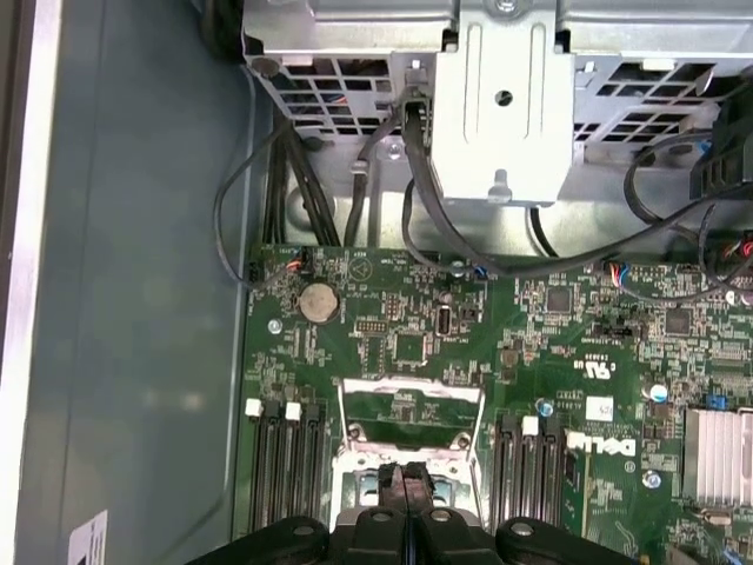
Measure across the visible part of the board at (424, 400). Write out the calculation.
Physical span ≈ 22.5 cm
Edge pixels: (241, 388), (683, 417)
Span in the image = sqrt((683 - 241)^2 + (417 - 388)^2) = 443 px
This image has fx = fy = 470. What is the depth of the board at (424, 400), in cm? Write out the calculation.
Distance from the camera = focal length * physical span / span in the image = 470 * 22.5 / 443 = 23.9 cm
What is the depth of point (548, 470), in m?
0.230
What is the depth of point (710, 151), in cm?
18.4
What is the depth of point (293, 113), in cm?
23.1
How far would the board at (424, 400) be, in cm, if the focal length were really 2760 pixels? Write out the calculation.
Distance from the camera = focal length * physical span / span in the image = 2760 * 22.5 / 443 = 140.2 cm
